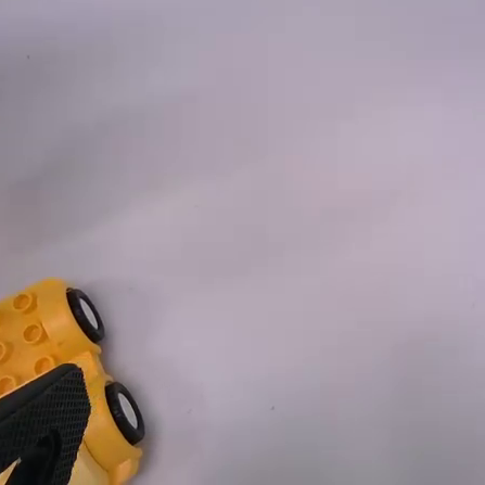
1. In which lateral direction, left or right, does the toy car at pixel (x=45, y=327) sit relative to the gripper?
Left.
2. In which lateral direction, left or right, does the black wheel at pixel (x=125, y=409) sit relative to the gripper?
Left.
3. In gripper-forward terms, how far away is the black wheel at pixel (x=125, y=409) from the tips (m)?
Around 0.056 metres.
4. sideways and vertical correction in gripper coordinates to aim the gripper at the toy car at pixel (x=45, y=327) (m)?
Left: 0.102 metres and down: 0.041 metres.
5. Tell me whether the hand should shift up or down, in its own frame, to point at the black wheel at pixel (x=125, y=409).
Down.
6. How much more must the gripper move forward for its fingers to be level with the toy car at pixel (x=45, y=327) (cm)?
Around 7.0 centimetres.
